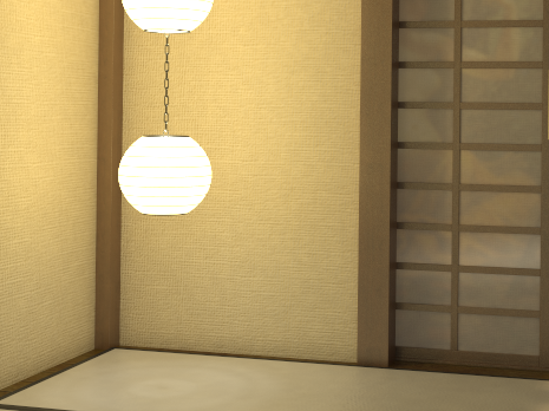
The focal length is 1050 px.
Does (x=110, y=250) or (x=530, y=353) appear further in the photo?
(x=110, y=250)

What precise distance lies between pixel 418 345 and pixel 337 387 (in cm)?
64

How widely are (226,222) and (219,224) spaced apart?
0.12ft

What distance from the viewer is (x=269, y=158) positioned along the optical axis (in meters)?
4.74

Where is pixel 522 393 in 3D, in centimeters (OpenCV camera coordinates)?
(97, 73, 411)

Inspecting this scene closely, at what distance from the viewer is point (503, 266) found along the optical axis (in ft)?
15.0

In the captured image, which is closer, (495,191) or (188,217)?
(495,191)

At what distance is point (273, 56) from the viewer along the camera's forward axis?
185 inches

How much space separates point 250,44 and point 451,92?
3.06 ft

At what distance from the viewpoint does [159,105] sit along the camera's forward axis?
489 cm

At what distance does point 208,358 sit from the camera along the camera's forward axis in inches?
187

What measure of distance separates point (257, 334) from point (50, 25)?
64.6 inches

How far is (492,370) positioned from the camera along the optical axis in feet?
14.9

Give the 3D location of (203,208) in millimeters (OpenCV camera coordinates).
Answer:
(-321, 10, 4864)

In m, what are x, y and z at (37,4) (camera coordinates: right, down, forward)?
(-0.98, -0.83, 4.36)

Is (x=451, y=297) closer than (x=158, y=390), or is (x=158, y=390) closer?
(x=158, y=390)

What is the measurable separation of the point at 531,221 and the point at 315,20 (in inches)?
51.1

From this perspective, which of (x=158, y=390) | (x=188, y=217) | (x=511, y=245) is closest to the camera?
(x=158, y=390)

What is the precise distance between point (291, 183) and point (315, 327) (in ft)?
2.13

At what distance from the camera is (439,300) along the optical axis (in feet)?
15.3

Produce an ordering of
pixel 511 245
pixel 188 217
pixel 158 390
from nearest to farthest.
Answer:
1. pixel 158 390
2. pixel 511 245
3. pixel 188 217

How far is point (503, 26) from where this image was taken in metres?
4.47

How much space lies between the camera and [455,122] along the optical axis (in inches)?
180
